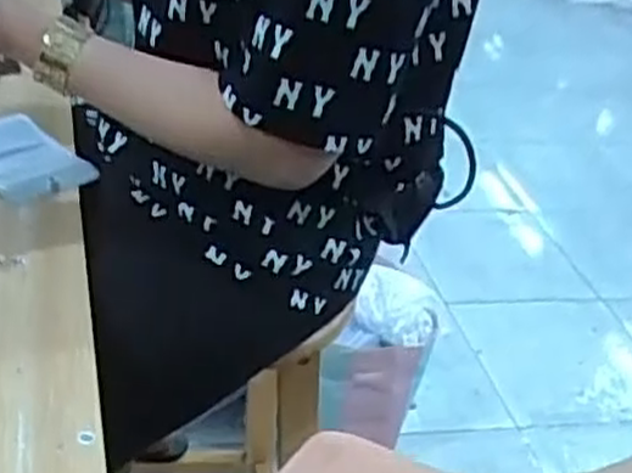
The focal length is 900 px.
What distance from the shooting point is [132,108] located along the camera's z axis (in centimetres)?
64.7

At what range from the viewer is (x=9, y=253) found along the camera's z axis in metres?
0.690

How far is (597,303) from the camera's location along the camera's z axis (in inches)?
83.89

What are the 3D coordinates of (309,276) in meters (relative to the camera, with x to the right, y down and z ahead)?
(-0.005, 0.033, 0.721)

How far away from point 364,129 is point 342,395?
3.135ft

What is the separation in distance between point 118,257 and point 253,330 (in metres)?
0.125

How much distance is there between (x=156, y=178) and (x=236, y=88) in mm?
169

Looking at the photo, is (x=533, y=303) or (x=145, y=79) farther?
(x=533, y=303)

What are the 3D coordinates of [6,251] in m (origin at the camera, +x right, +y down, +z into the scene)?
(-0.244, 0.011, 0.691)

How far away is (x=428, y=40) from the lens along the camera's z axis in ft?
2.186

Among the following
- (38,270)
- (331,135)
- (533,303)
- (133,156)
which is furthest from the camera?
(533,303)

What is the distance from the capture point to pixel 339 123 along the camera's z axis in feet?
1.981

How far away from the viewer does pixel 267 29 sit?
0.585 meters

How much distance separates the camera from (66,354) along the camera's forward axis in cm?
61.6

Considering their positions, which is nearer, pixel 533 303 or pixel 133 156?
pixel 133 156

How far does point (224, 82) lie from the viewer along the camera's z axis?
612 millimetres

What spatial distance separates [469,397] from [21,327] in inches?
50.80

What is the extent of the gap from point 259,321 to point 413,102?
20.6 centimetres

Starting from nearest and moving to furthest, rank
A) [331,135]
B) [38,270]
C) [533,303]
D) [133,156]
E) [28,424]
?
[28,424], [331,135], [38,270], [133,156], [533,303]

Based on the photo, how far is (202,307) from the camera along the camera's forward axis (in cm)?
70.3

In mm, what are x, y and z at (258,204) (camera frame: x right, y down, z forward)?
(-46, -24, 712)

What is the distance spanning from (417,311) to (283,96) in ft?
3.322
